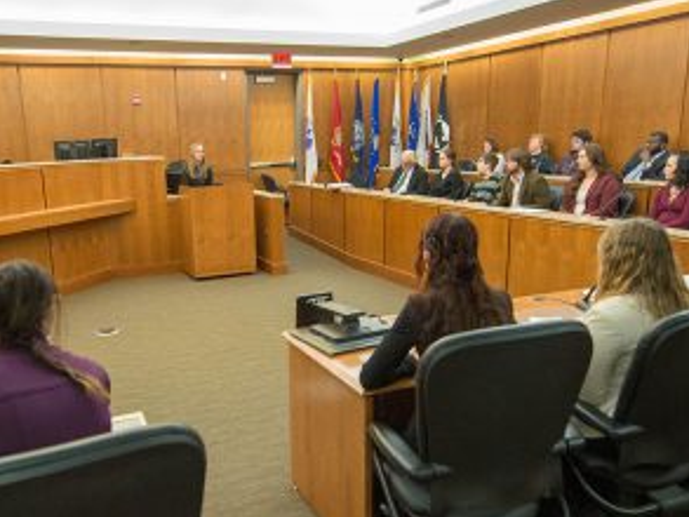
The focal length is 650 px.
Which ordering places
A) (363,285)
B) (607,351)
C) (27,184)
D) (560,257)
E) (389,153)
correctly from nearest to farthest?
(607,351), (560,257), (27,184), (363,285), (389,153)

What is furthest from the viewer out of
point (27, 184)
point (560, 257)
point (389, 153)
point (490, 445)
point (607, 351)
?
point (389, 153)

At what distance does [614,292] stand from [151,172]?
17.6 ft

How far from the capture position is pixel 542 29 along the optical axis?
29.1ft

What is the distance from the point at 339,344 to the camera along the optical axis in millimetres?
2297

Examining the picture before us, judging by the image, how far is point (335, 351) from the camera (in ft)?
7.34

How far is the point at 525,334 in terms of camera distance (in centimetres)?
157

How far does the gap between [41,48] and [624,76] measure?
7427 mm

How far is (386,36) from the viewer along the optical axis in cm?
974

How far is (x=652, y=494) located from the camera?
2217mm

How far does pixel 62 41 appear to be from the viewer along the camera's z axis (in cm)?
800

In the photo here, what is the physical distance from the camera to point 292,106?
1104 centimetres

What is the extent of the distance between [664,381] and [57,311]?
5.21ft

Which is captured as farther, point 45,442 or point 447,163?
point 447,163

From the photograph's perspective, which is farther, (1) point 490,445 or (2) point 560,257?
(2) point 560,257

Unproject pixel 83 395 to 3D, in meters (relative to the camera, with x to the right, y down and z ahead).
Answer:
(-0.57, 0.30, 1.36)

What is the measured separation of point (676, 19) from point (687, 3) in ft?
0.63

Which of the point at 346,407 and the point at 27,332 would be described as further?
the point at 346,407

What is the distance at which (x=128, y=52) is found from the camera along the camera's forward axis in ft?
30.2

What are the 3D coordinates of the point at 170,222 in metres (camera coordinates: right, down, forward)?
(-1.90, -0.39, 6.82)

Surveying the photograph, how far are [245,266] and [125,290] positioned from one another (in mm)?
1261

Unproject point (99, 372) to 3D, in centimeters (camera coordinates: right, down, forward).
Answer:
(-58, 27, 146)

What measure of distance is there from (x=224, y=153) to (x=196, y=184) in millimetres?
3837
